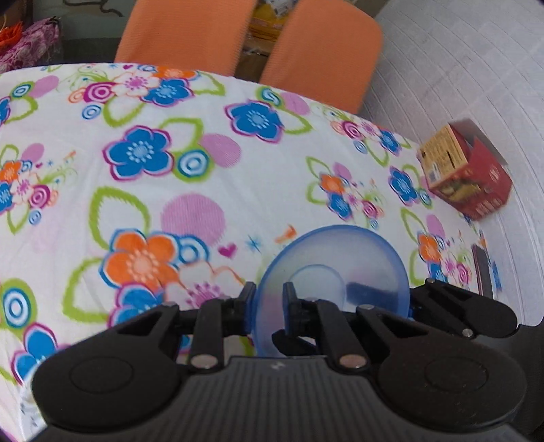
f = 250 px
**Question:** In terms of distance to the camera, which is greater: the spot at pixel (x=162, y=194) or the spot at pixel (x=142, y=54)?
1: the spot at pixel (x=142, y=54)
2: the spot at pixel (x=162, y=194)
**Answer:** 1

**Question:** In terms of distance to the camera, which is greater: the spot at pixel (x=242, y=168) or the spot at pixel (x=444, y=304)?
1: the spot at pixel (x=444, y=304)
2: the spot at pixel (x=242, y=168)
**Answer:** 2

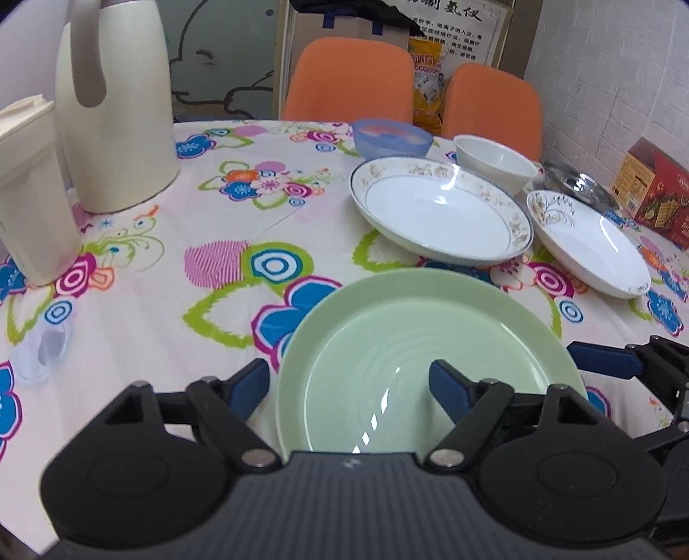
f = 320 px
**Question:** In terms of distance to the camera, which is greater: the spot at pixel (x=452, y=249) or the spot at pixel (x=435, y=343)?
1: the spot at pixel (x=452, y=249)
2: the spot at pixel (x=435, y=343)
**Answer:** 1

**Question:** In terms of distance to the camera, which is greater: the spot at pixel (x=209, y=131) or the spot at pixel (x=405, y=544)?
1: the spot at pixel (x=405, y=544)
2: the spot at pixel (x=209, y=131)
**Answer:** 2

